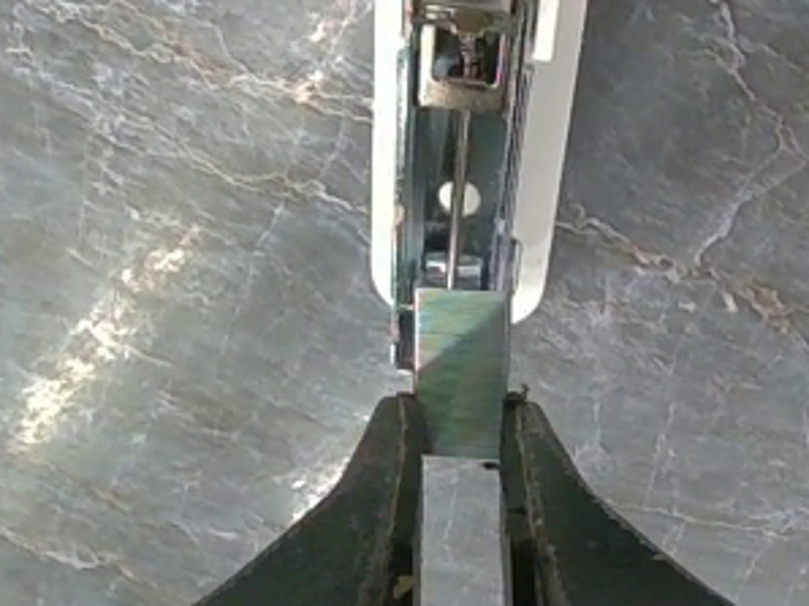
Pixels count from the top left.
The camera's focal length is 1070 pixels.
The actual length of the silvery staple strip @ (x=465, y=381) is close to 0.9 inches.
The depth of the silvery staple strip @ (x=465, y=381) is 5.6 inches.
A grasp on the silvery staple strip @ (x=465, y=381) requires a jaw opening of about 0.5 inches.
